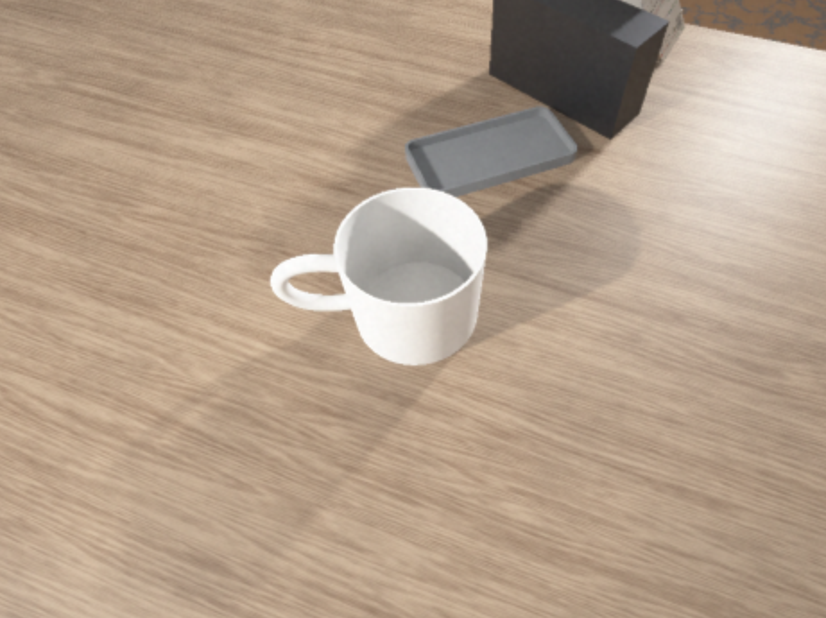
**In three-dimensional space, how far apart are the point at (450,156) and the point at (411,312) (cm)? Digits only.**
19.8

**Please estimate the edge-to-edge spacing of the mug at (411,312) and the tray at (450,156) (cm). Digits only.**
5.8

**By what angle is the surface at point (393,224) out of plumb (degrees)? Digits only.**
2

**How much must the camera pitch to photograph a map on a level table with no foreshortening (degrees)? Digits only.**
33

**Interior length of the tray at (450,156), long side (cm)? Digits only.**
12.3

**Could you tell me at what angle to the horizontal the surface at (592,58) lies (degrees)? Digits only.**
90

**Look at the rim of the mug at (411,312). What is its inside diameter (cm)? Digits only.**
8.2

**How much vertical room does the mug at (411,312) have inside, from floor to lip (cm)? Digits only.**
6.8

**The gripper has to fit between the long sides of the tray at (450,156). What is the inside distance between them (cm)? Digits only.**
5.7

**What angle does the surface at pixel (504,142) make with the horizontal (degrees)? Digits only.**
0

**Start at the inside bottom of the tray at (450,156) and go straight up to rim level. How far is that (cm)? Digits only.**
0.8

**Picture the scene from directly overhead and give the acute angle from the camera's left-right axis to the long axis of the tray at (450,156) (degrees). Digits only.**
20

